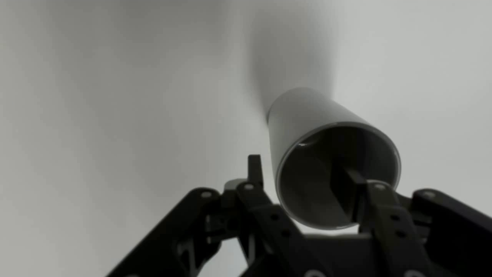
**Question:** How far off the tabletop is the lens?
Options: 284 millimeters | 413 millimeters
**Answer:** 284 millimeters

